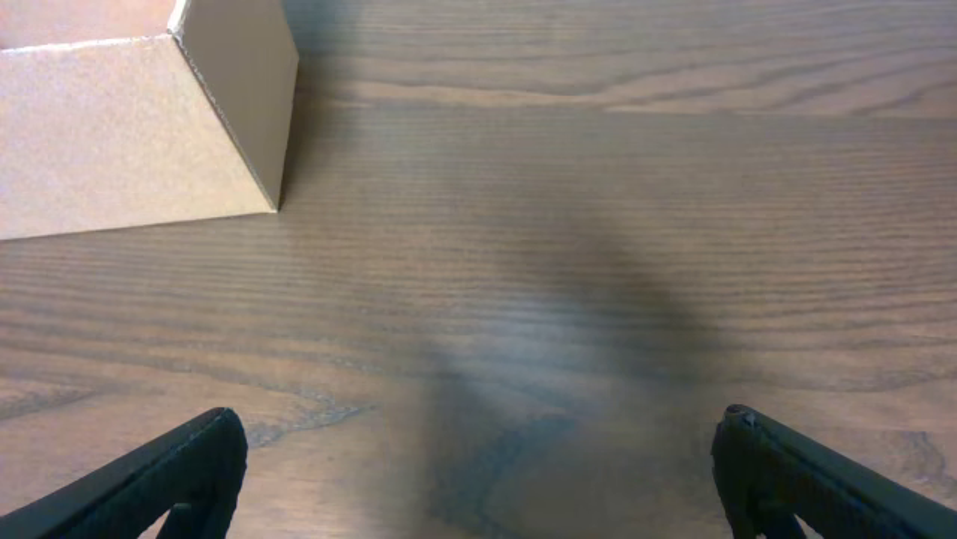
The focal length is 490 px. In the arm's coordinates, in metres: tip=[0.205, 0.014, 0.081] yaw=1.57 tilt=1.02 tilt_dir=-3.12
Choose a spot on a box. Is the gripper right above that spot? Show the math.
Box: at (147, 83)
Going straight down, the gripper lands at: (482, 512)
Error right in the image: about -0.123 m
Error up in the image: about 0.132 m
Image right, in the arm's axes = (cos(yaw), sin(yaw)) = (cos(1.57), sin(1.57)) = (0.001, 1.000)
Image up, in the arm's axes = (-sin(yaw), cos(yaw)) = (-1.000, 0.001)
Move = error right * image right + error up * image up = -0.123 * (0.001, 1.000) + 0.132 * (-1.000, 0.001) = (-0.132, -0.123) m
New position = tip + move = (0.205, 0.014) + (-0.132, -0.123) = (0.073, -0.109) m
Distance to move = sqrt((-0.132)^2 + (-0.123)^2) = 0.180 m
Lined up (within 0.02 m)? 0.180 >= 0.02, so no
